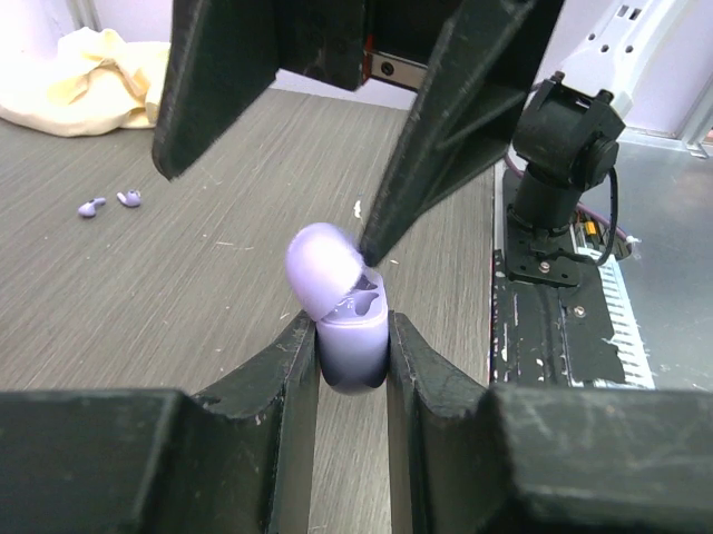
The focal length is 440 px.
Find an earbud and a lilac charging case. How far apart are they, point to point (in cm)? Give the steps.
Earbud: pixel (87, 210), depth ~ 44.5 cm
Lilac charging case: pixel (340, 294), depth ~ 11.8 cm
Offset across the image ~ 28.1 cm
Depth offset = 44.5 - 11.8 = 32.7 cm
Distance = sqrt(offset across the image**2 + depth offset**2) = sqrt(28.1**2 + 32.7**2) = 43.1 cm
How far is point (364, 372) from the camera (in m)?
0.12
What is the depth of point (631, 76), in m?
0.35
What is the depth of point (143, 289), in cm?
38.5
